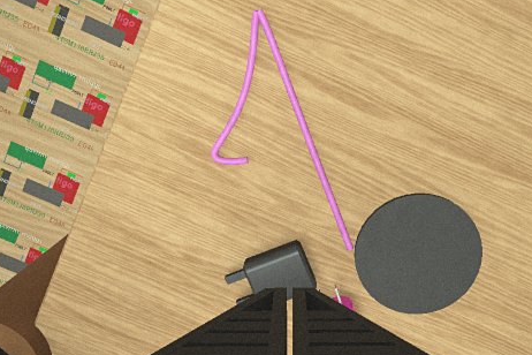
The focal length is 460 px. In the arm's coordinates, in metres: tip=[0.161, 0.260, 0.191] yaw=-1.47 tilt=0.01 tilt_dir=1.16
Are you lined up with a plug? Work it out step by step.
Plug: at (276, 270)
Going straight down, the gripper lands at: (292, 122)
Error right in the image ≈ -0.012 m
Error up in the image ≈ -0.108 m
Image right, in the arm's axes = (cos(yaw), sin(yaw)) = (cos(-1.47), sin(-1.47)) = (0.101, -0.995)
Image up, in the arm's axes = (-sin(yaw), cos(yaw)) = (0.995, 0.101)
Move = error right × image right + error up × image up = -0.012 × (0.101, -0.995) + (-0.108) × (0.995, 0.101) = (-0.109, 0.001) m
Target = tip + move = (0.161, 0.260) + (-0.109, 0.001) = (0.052, 0.261) m
Distance to move = √((-0.109)² + 0.001²) = 0.109 m
Lined up (within 0.02 m)? 0.109 ≥ 0.02, so no
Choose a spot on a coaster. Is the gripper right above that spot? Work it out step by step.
Coaster: at (418, 254)
Going straight down, the gripper lands at: (292, 122)
Error right in the image ≈ 0.097 m
Error up in the image ≈ -0.102 m
Image right, in the arm's axes = (cos(yaw), sin(yaw)) = (cos(-1.47), sin(-1.47)) = (0.101, -0.995)
Image up, in the arm's axes = (-sin(yaw), cos(yaw)) = (0.995, 0.101)
Move = error right × image right + error up × image up = 0.097 × (0.101, -0.995) + (-0.102) × (0.995, 0.101) = (-0.092, -0.107) m
Target = tip + move = (0.161, 0.260) + (-0.092, -0.107) = (0.069, 0.153) m
Distance to move = √((-0.092)² + (-0.107)²) = 0.141 m
Lined up (within 0.02 m)? 0.141 ≥ 0.02, so no
